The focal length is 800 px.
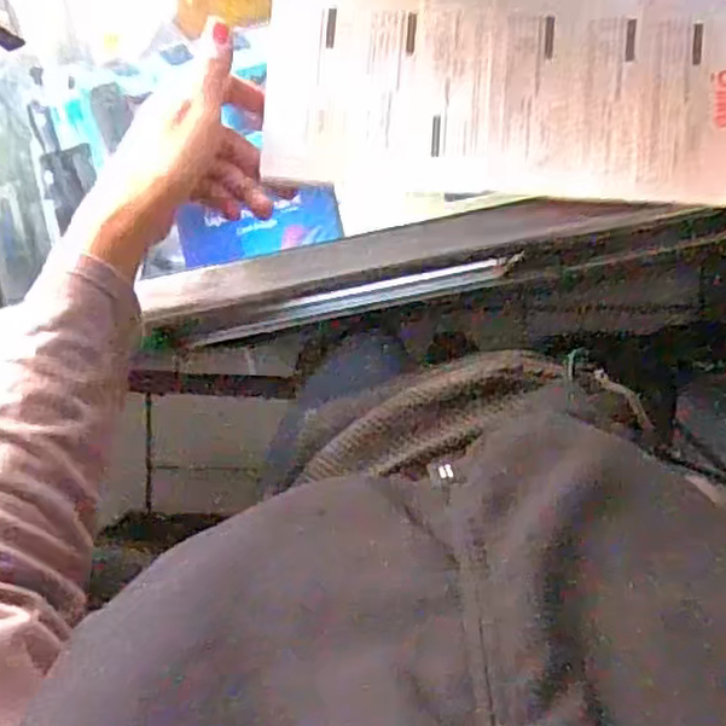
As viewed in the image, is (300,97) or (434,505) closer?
(434,505)

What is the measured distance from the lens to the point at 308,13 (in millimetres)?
498

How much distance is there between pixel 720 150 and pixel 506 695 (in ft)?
1.245

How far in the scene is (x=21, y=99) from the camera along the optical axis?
0.696 m

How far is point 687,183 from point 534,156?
0.303ft

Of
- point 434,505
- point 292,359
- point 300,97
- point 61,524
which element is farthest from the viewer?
point 292,359

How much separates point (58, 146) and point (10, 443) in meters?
0.373

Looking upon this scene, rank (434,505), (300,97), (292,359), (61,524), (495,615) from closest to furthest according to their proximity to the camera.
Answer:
(495,615) → (434,505) → (61,524) → (300,97) → (292,359)

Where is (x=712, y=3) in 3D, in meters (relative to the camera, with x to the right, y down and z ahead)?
(0.208, -0.214, 0.476)

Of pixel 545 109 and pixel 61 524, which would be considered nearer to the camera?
pixel 61 524

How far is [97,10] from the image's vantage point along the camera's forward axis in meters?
0.892

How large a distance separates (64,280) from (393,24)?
0.823ft

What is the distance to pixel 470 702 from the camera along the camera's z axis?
21.8 cm

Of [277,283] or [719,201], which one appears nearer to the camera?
[719,201]

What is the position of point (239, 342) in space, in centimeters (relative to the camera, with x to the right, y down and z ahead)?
(-8.3, -1.4, 54.4)

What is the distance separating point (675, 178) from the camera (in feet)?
1.561

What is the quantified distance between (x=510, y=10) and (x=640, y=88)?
0.092m

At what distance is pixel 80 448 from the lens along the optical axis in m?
0.403

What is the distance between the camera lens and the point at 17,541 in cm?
37.4

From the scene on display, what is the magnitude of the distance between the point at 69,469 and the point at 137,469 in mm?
120

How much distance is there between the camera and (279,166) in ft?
1.632

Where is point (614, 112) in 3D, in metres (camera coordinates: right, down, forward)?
(0.151, -0.150, 0.481)

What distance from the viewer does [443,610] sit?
0.259 meters
